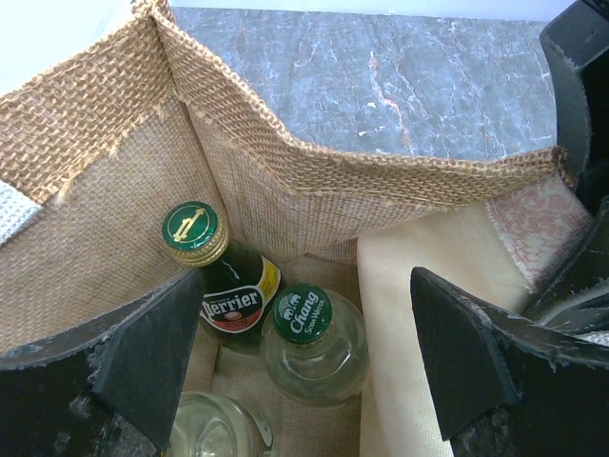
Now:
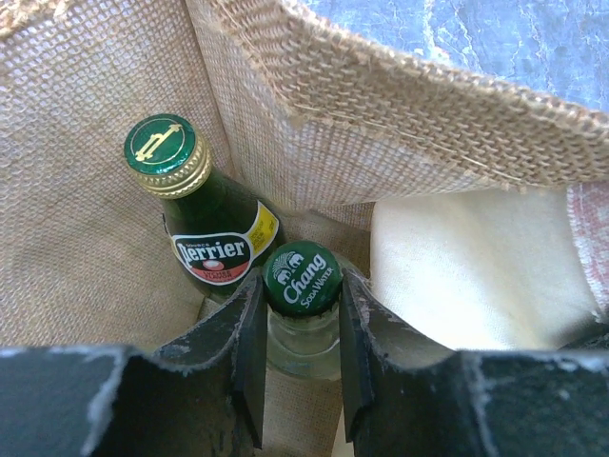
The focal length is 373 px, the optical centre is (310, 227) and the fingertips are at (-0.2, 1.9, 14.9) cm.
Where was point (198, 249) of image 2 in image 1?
[220, 304]
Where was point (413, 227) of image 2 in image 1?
[391, 251]
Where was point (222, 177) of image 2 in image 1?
[234, 242]
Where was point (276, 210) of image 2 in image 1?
[276, 260]
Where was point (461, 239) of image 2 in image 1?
[430, 254]
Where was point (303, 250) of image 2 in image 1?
[299, 291]
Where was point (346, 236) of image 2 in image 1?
[335, 273]
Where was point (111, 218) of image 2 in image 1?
[138, 289]
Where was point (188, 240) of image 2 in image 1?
[212, 297]
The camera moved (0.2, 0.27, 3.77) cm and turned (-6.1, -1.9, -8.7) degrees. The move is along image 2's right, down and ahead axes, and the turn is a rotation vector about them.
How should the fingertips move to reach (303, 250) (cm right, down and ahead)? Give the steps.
In image 1: (299, 291)
Lens distortion: small
Corrected for the turn = (299, 291) rotated by (6.1, 1.9, 8.7) degrees = (305, 249)
Shift in x = 305 - 303 = 2 px, too small to triangulate
Depth ~ 12.3 cm
Right of the camera = (x - centre x) * depth / focal length = (303 - 310) * 12.3 / 373 = -0.2 cm
Down from the camera = (y - centre y) * depth / focal length = (250 - 227) * 12.3 / 373 = 0.8 cm
From the fingertips = (right, down, depth) - fingertips = (-0.2, 0.8, 12.3) - (-0.2, 1.9, 14.9) = (0.0, -1.1, -2.6) cm
Between the fingers? no
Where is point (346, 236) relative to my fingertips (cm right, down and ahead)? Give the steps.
In image 1: (335, 273)
Lens distortion: small
Corrected for the turn = (335, 273) rotated by (6.1, 1.9, 8.7) degrees = (343, 237)
Shift in x = 343 - 346 = -3 px, too small to triangulate
Depth ~ 28.7 cm
Right of the camera = (x - centre x) * depth / focal length = (346 - 310) * 28.7 / 373 = 2.8 cm
Down from the camera = (y - centre y) * depth / focal length = (236 - 227) * 28.7 / 373 = 0.7 cm
From the fingertips = (right, down, depth) - fingertips = (2.8, 0.7, 28.7) - (-0.2, 1.9, 14.9) = (3.0, -1.2, 13.8) cm
Between the fingers? no
